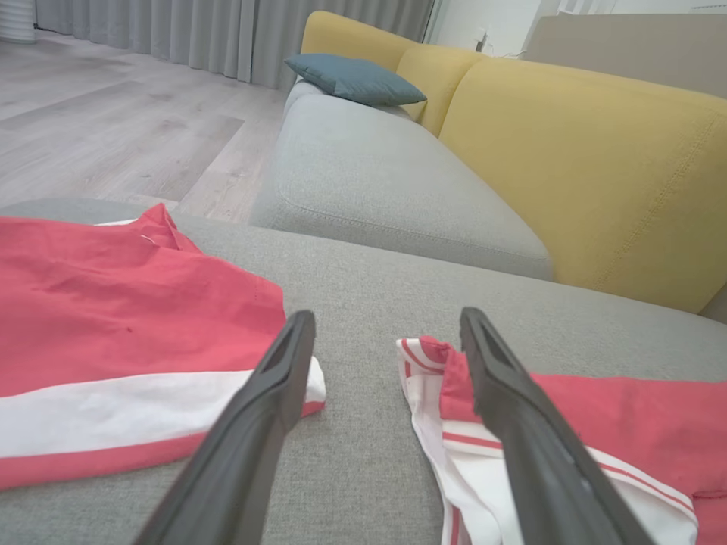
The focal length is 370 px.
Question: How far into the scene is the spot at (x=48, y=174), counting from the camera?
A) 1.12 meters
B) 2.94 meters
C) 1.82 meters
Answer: A

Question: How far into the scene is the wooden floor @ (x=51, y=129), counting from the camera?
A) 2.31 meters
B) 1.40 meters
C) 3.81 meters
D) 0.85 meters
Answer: B

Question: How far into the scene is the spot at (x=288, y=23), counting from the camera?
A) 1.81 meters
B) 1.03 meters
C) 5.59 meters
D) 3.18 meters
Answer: D

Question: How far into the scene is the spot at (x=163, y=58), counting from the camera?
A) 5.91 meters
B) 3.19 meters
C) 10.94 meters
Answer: B

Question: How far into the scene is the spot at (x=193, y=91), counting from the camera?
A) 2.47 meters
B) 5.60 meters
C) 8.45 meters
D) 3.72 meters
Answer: A

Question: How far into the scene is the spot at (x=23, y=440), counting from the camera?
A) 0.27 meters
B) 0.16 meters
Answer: B

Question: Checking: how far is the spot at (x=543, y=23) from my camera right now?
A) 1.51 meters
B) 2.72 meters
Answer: A

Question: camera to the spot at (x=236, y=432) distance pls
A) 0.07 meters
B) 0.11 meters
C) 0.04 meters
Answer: A

